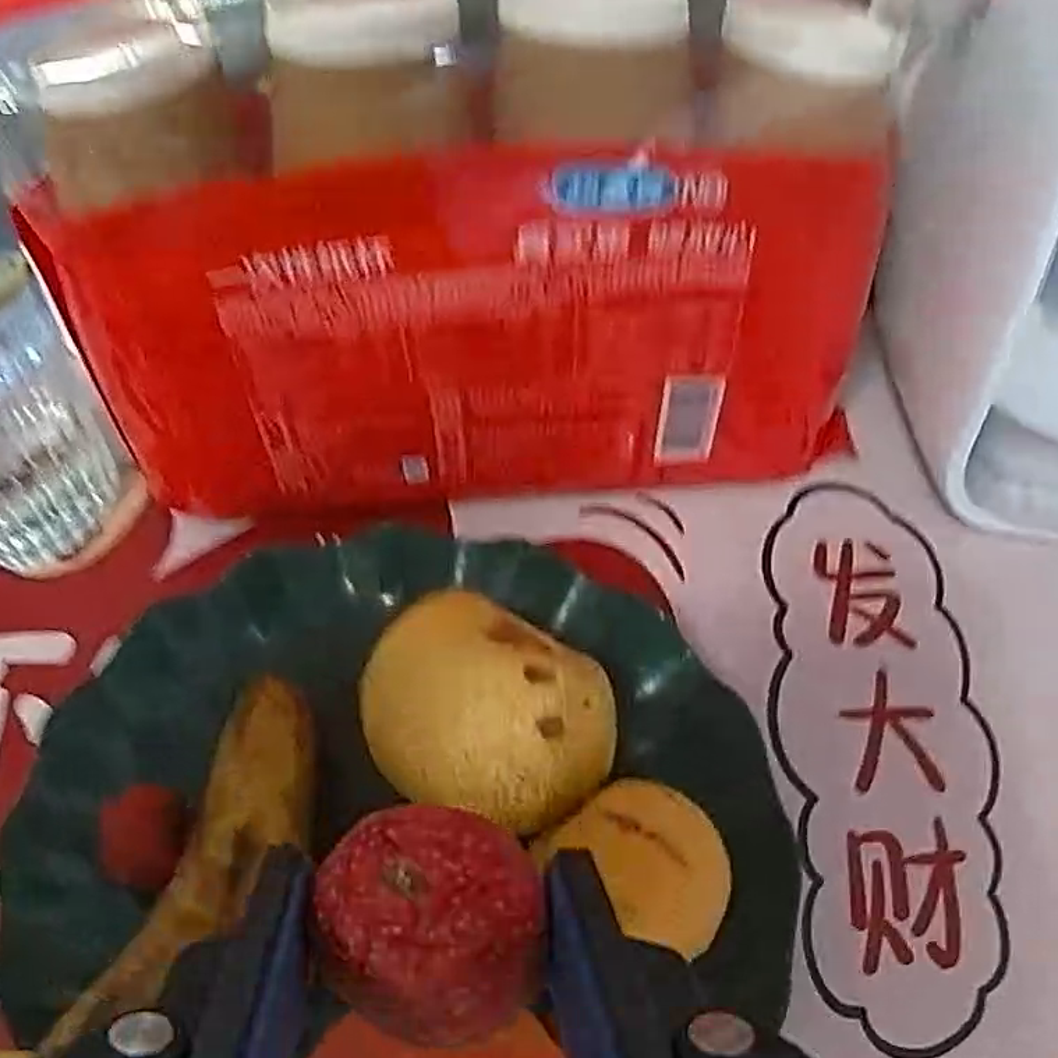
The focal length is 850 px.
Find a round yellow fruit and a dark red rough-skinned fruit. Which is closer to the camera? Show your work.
Round yellow fruit: at (489, 719), depth ≈ 20.8 cm
Dark red rough-skinned fruit: at (427, 901), depth ≈ 10.2 cm
Compare the depths: 10.2 < 20.8
Answer: dark red rough-skinned fruit
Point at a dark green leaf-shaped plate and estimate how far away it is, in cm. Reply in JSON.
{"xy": [296, 612], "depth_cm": 28.5}
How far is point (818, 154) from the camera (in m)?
0.195
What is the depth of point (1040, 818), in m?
0.236
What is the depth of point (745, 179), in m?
0.202
